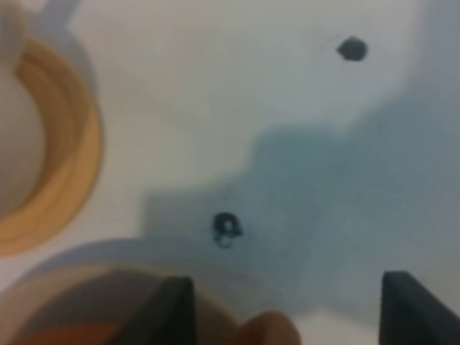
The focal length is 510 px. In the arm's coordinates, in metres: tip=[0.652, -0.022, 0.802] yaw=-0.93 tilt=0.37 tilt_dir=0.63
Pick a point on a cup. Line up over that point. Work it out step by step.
Cup: pixel (22, 142)
Where the gripper would land: (270, 258)
Gap right in the image ~ -0.069 m
Gap up in the image ~ 0.036 m
Image right, in the arm's axes = (cos(yaw), sin(yaw)) = (cos(-0.93), sin(-0.93)) = (0.598, -0.802)
Image up, in the arm's axes = (-sin(yaw), cos(yaw)) = (0.802, 0.598)
Move = gap right * image right + gap up * image up = -0.069 * (0.598, -0.802) + 0.036 * (0.802, 0.598) = (-0.012, 0.077) m
New position = tip + move = (0.652, -0.022) + (-0.012, 0.077) = (0.640, 0.055) m
Length of the move = sqrt((-0.012)**2 + 0.077**2) = 0.078 m
Already lined up (within 0.02 m)? 0.078 >= 0.02, so no
